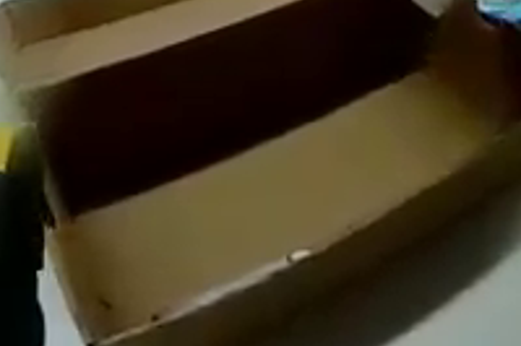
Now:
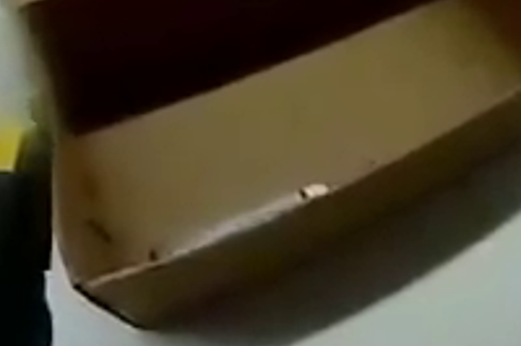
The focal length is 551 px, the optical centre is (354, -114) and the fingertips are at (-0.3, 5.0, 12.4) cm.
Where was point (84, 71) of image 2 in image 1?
[77, 157]
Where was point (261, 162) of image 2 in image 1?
[249, 232]
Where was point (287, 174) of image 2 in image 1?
[272, 243]
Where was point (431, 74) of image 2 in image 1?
[402, 143]
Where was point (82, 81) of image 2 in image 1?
[75, 167]
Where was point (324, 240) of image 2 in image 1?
[313, 298]
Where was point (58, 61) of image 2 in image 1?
[52, 147]
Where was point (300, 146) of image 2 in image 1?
[284, 216]
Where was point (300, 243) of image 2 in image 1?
[290, 302]
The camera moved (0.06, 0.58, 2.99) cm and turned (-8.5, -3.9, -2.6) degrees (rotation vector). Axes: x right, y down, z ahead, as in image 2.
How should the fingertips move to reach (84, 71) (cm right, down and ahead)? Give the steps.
Match in image 1: (77, 157)
Lens distortion: too large to triangulate
Depth by eye ~ 27.5 cm
Right of the camera ~ -15.4 cm
Down from the camera ~ 10.6 cm
Offset = (right, down, depth) - fingertips = (-15.4, 10.6, 27.5) - (-0.3, 5.0, 12.4) = (-15.1, 5.6, 15.1) cm
Is that point where the fingertips would close? no
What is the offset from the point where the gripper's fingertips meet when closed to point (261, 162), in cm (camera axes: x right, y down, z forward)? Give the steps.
Match in image 1: (249, 232)
Lens distortion: too large to triangulate
Depth by eye ~ 27.6 cm
Right of the camera ~ -5.2 cm
Down from the camera ~ 15.4 cm
Offset = (right, down, depth) - fingertips = (-5.2, 15.4, 27.6) - (-0.3, 5.0, 12.4) = (-4.9, 10.4, 15.2) cm
Is that point where the fingertips would close? no
